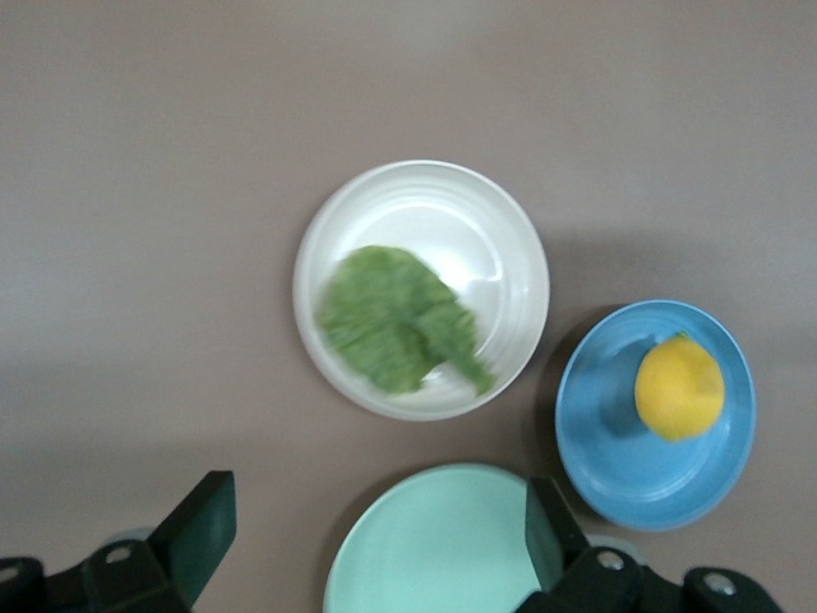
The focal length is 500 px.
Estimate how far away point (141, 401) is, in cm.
35.5
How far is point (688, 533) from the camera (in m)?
0.451
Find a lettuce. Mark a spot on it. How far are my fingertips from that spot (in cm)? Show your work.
Where the fingertips would meet: pixel (381, 499), depth ≈ 16.4 cm
Lettuce: pixel (397, 319), depth ≈ 38.8 cm
Forward = object depth - fingertip depth = 38.8 - 16.4 = 22.4 cm
Right of the fingertips ≈ -0.1 cm
Down from the fingertips ≈ -5.6 cm
Total distance = sqrt(forward^2 + right^2 + down^2) = sqrt(22.4^2 + (-0.1)^2 + (-5.6)^2) = 23.1 cm
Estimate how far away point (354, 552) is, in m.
0.368
